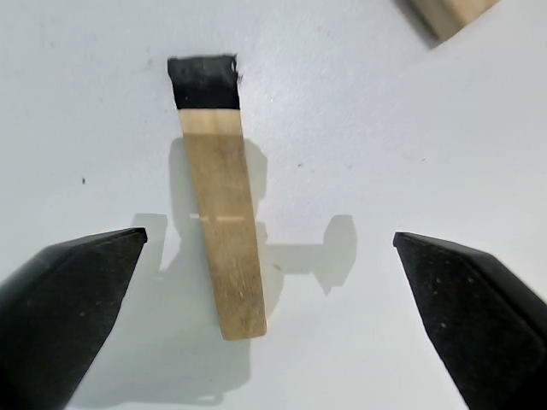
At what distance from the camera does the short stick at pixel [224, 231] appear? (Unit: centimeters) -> It's about 12.1 cm away.
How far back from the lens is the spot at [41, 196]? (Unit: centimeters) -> About 11.4 cm from the camera.
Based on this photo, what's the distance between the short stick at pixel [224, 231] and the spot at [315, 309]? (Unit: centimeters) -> Somewhere around 7.6 cm.
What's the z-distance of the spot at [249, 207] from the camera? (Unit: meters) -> Its depth is about 0.119 m.
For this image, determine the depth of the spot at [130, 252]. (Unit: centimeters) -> 9.0 cm or so.
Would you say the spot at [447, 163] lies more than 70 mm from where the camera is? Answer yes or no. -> yes
